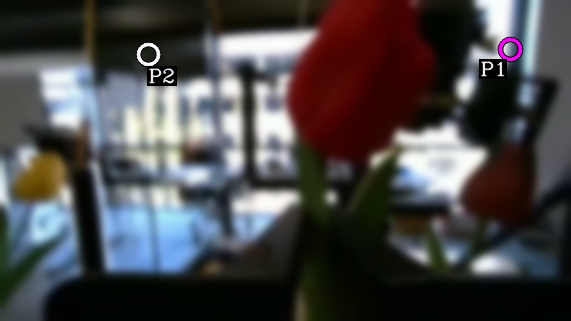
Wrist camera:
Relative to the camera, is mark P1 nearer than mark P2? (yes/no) Yes
